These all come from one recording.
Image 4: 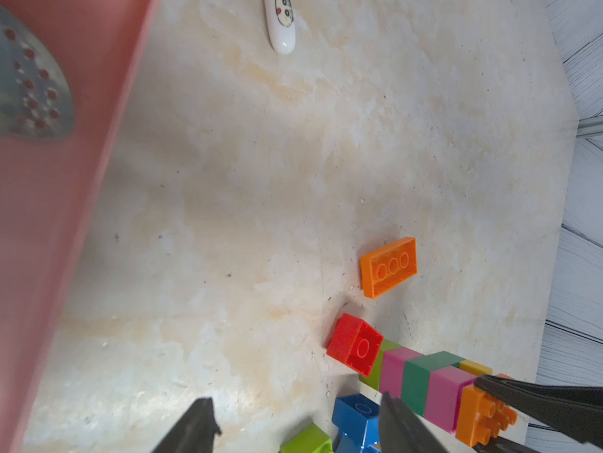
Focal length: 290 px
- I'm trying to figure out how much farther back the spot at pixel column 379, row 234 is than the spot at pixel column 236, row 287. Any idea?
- 83 mm
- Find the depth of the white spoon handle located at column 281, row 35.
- 165 mm
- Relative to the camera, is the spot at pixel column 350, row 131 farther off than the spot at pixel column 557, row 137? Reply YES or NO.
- NO
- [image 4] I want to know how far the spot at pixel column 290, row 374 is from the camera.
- 190 mm
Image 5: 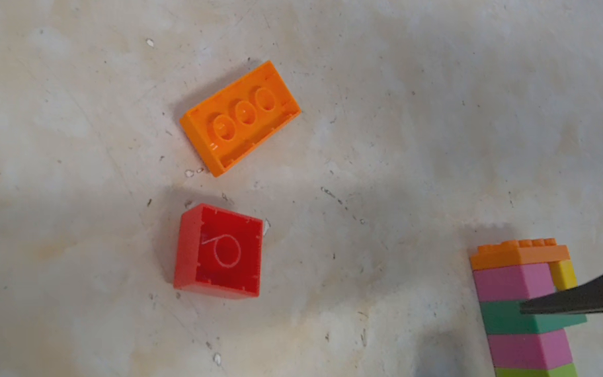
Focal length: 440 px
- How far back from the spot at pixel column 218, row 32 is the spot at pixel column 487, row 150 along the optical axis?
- 148 mm
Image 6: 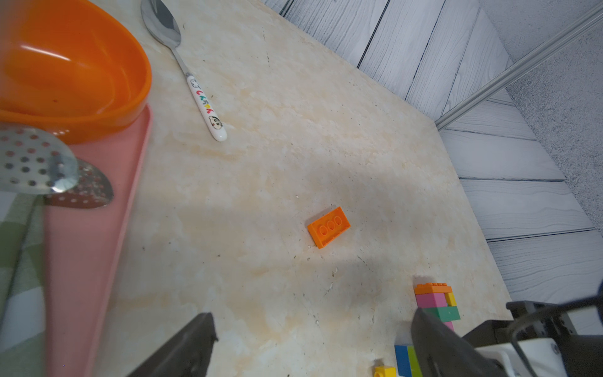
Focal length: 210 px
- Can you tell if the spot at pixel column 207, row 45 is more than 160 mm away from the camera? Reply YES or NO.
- YES
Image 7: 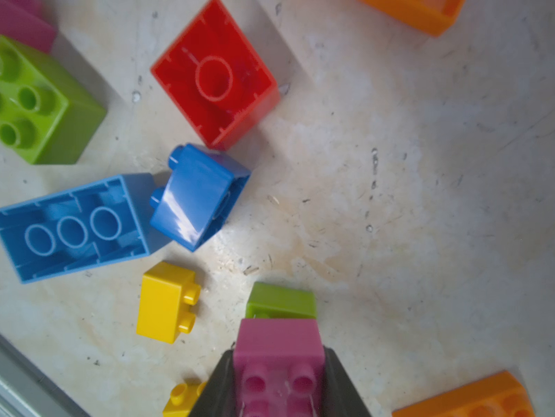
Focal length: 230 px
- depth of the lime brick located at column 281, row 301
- 104 mm
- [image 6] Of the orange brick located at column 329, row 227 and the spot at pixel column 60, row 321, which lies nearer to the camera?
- the spot at pixel column 60, row 321
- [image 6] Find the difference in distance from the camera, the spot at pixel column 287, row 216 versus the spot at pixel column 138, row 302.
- 105 mm
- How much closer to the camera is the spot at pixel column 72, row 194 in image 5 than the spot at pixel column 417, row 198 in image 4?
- 117 mm
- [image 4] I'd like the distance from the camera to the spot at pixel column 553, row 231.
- 624 mm
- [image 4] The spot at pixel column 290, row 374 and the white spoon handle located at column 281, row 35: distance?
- 195 mm
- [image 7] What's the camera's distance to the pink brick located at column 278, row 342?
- 76 mm
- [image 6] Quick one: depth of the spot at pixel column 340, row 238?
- 297 mm
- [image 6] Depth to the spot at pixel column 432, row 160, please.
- 625 mm
